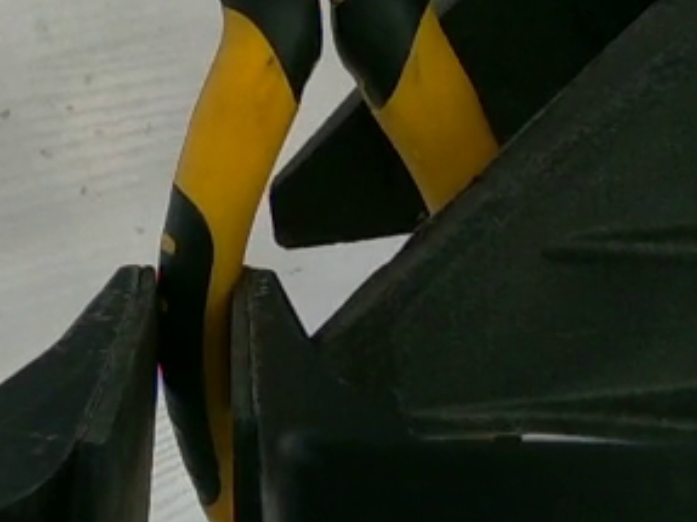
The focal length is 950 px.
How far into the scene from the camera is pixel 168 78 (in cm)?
28.6

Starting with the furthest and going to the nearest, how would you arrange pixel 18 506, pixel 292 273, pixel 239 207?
pixel 292 273, pixel 239 207, pixel 18 506

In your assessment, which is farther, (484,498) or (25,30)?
(25,30)

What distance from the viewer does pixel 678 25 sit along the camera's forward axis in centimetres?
10.2

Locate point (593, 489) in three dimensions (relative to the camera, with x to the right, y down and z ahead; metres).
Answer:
(0.008, 0.008, 0.035)

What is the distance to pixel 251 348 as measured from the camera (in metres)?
0.108

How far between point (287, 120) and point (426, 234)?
1.07 inches

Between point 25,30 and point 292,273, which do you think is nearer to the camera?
point 25,30

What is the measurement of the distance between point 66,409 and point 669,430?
0.228 feet

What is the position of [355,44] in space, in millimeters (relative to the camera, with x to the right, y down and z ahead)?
(1, -29, 126)

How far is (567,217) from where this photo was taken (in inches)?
4.25

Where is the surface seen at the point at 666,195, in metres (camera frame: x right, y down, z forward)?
(0.034, -0.007, 0.108)

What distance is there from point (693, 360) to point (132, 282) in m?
0.074

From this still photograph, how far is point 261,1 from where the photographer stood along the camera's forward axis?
12.0 centimetres

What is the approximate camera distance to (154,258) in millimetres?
276

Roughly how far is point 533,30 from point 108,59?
15.5 cm

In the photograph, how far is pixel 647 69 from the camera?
10.2cm

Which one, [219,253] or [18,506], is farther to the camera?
[219,253]

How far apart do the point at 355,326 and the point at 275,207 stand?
0.058 m

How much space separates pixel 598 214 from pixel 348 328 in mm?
31

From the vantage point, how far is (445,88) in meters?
0.130

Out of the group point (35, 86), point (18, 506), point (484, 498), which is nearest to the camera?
point (484, 498)

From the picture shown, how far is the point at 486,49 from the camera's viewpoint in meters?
0.162
